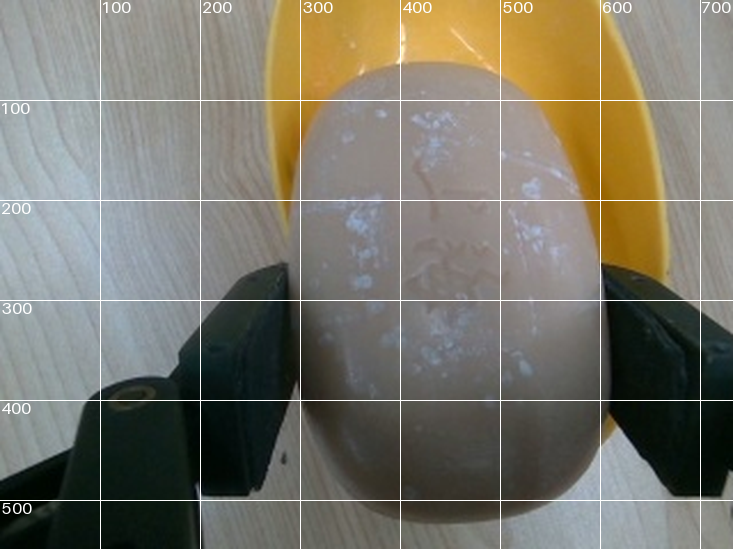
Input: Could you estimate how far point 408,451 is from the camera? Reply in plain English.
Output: Its depth is about 7.4 cm.
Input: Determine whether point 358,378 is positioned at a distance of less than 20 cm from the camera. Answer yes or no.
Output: Yes.
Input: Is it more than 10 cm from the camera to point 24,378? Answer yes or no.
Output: Yes.
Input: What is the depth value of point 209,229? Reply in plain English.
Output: I'd estimate 16.0 cm.
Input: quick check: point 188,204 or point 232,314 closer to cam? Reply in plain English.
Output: Point 232,314 is closest.
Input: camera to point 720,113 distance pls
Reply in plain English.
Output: Maybe 14.0 cm.
